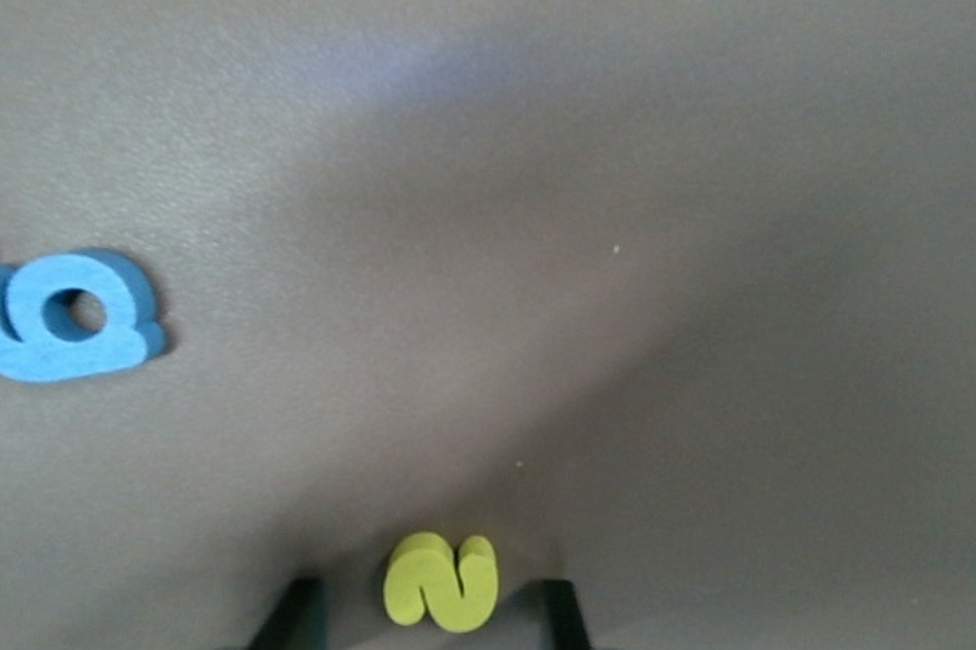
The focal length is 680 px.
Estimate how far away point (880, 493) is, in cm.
15.5
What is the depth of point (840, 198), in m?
0.138
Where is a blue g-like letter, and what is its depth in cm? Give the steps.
Position in the image: (58, 313)
Edge pixels: (47, 255), (69, 380)
Size in pixels = sqrt((69 - 47)^2 + (380 - 255)^2) = 127 px
Actual size ≈ 2.4 cm
Depth = focal length * actual size / size in pixels = 680 * 2.4 / 127 = 12.9 cm
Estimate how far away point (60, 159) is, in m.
0.130
